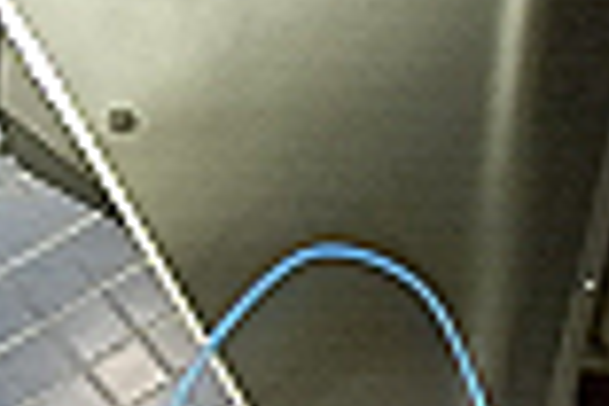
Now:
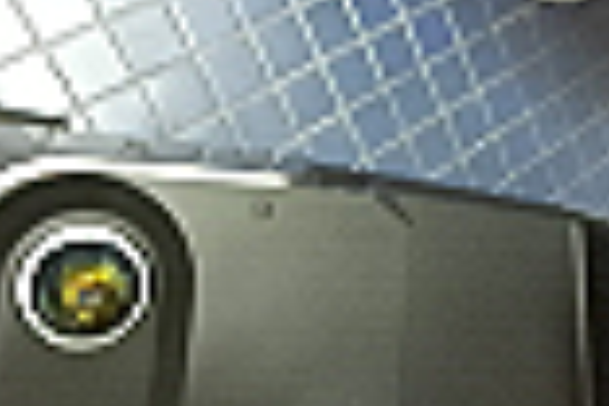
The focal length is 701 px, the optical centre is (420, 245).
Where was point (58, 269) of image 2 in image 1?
out of view
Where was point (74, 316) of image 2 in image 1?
out of view
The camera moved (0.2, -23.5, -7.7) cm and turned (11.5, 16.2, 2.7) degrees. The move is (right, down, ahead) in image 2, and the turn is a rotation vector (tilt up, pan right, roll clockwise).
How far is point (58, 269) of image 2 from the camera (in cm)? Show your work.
In image 1: out of view, so can't triangulate
Estimated depth: about 29.6 cm
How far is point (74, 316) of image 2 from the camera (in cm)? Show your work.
In image 1: out of view, so can't triangulate
Estimated depth: about 29.9 cm
